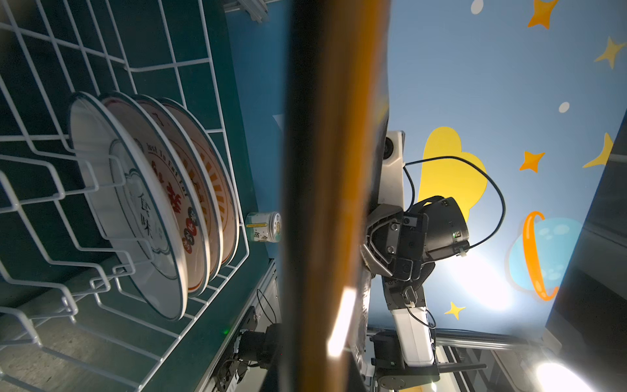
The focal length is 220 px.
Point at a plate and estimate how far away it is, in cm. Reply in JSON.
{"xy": [131, 208], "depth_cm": 23.3}
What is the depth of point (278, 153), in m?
0.68
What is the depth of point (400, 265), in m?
0.22
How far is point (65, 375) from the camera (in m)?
0.23
